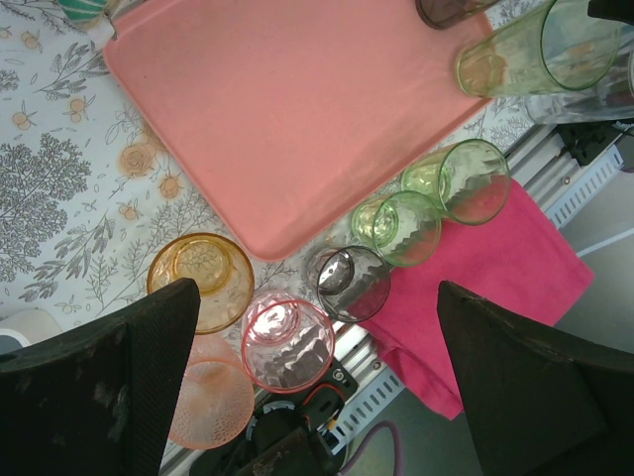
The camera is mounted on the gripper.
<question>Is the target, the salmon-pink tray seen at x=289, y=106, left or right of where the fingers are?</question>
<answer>Left.</answer>
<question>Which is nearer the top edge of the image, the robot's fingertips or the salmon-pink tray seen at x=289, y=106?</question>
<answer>The salmon-pink tray seen at x=289, y=106 is closer to the top edge than the robot's fingertips.</answer>
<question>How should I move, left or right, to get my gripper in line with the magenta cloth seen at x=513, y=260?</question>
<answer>That's right.</answer>
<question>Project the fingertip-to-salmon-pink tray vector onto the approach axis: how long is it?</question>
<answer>Still 0.281 meters.</answer>
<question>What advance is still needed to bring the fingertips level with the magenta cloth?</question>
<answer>Approximately 0.194 meters.</answer>
